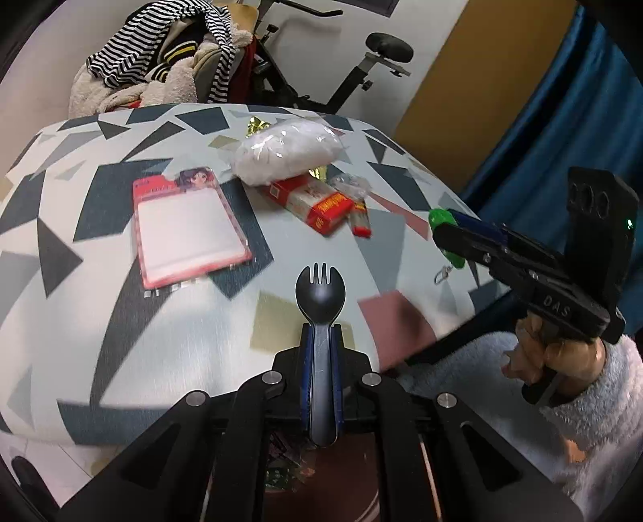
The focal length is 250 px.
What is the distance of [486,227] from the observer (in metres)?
0.165

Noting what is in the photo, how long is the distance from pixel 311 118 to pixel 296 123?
35.4 centimetres

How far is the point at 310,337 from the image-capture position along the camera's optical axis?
11.0cm

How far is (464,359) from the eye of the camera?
325 millimetres

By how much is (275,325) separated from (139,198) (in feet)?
0.637

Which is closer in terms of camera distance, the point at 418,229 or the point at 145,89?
the point at 418,229

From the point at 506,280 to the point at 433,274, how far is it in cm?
17.9

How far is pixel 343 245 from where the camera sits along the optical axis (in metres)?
0.266

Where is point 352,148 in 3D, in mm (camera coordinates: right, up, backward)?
(65, 237, -454)

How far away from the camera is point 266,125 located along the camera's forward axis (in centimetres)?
34.0

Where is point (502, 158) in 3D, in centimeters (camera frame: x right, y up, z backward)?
(54.6, 32.4, -53.6)

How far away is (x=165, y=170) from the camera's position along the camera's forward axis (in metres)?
0.250

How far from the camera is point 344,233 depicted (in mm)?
280

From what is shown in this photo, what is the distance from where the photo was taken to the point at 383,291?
245 mm

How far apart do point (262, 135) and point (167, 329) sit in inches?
7.54

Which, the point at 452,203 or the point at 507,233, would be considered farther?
the point at 452,203
